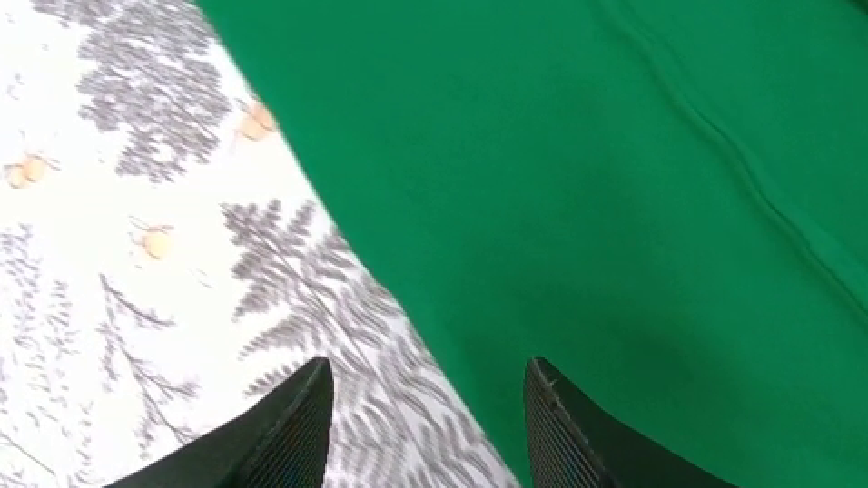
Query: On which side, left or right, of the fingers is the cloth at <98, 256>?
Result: left
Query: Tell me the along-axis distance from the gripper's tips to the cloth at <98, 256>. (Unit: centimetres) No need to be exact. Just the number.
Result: 9
